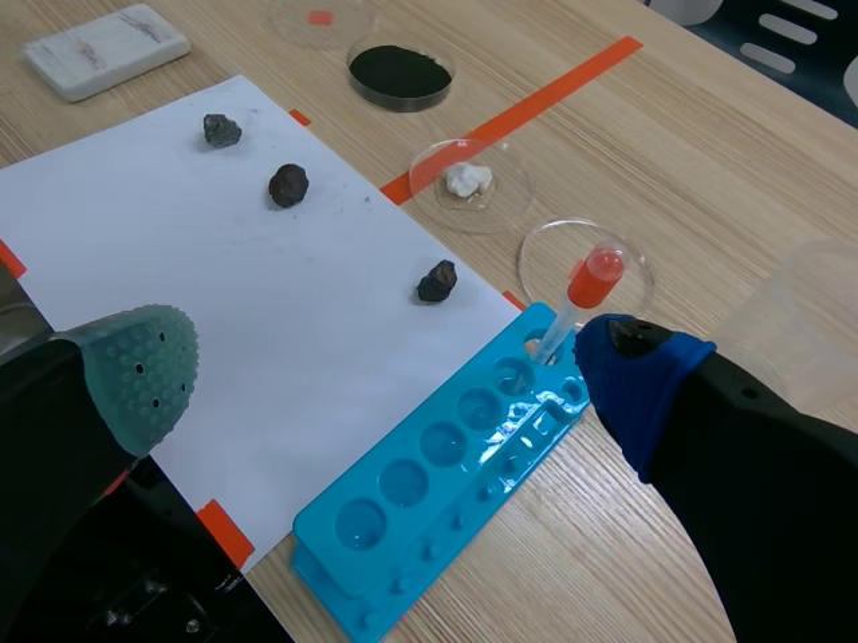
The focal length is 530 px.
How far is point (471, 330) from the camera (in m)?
0.323
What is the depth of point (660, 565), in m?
0.268
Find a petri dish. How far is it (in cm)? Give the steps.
Pixel: (492, 210)
Edge pixels: (409, 186), (531, 186)
Apparent size = 531 - 409 = 122 px
Actual size ~ 9.1 cm
Depth = focal length * actual size / apparent size = 530 * 9.1 / 122 = 39.5 cm
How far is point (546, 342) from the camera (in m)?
0.265
